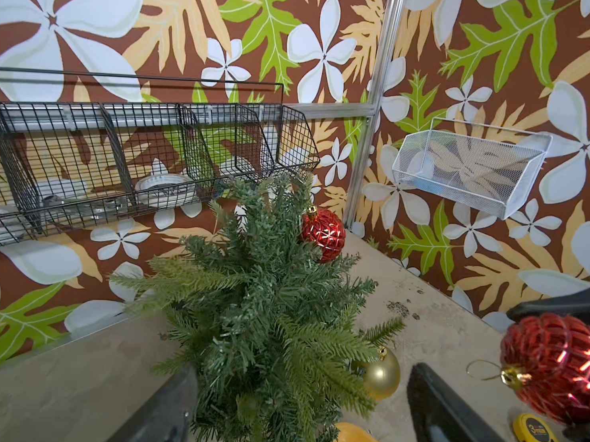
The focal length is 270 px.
how far till the fingertips are even with the red bauble @ x=577, y=387
Use centimetres. Just the number. Answer: 2.1
Distance the end effector must still advance to draw even with the tree @ x=272, y=324 in centimetres? Just the number. Answer: 13.9
Which direction and how far sideways to align the fingertips with the tree @ x=272, y=324 in centimetres? Answer: left by 3.2
